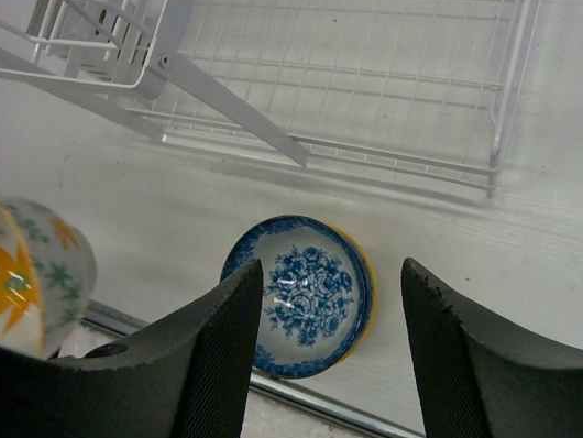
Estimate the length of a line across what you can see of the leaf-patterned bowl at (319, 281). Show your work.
True size ≈ 11.5 cm
Edge pixels: (275, 218), (330, 365)
Apparent size = sqrt((330 - 275)^2 + (365 - 218)^2) = 157 px
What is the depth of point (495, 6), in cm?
39.6
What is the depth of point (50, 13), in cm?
36.9
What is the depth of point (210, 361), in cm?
8.7
